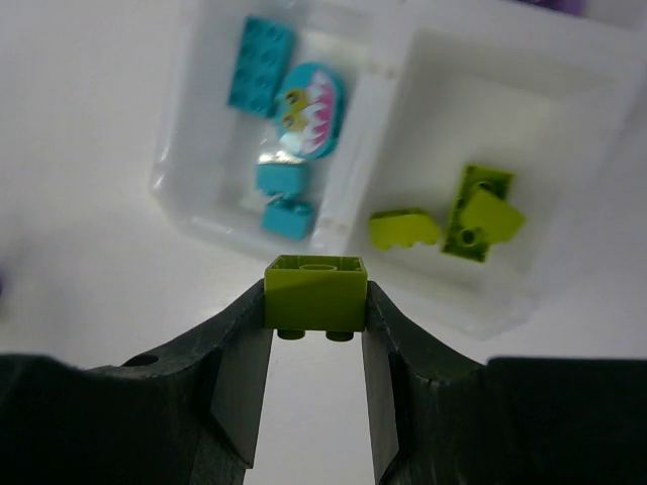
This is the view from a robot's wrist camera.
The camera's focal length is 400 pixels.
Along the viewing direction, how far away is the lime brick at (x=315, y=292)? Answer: 12.1 cm
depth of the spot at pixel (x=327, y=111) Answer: 25.4 cm
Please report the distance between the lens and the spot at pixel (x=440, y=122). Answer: 27.5 cm
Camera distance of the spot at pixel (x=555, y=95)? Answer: 24.0 cm
